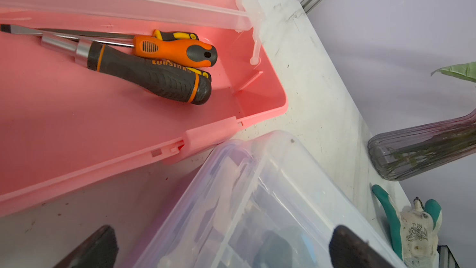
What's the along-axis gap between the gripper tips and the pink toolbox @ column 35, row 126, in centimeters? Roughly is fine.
Along the gripper's pointing direction, the pink toolbox @ column 35, row 126 lies ahead of the fingertips by 8 cm.
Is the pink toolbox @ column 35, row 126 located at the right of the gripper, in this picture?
No
